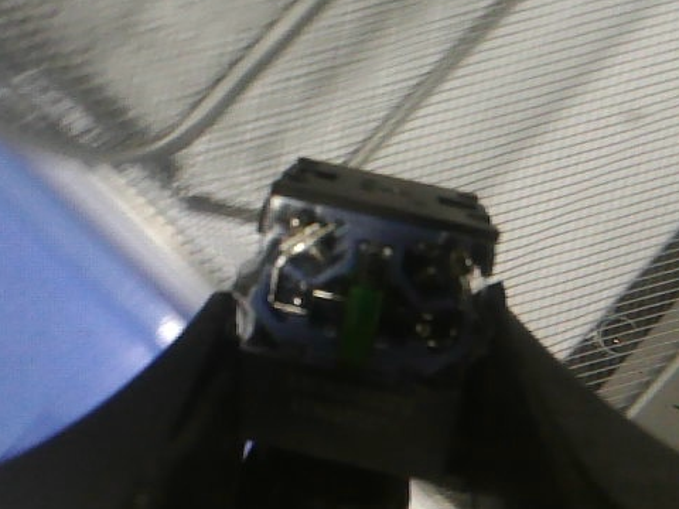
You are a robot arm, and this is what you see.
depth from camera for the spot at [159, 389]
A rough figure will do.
About 9 cm.
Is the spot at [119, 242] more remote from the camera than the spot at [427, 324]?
Yes.
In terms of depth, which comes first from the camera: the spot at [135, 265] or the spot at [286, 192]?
The spot at [286, 192].
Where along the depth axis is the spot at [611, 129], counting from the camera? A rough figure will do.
About 31 cm.
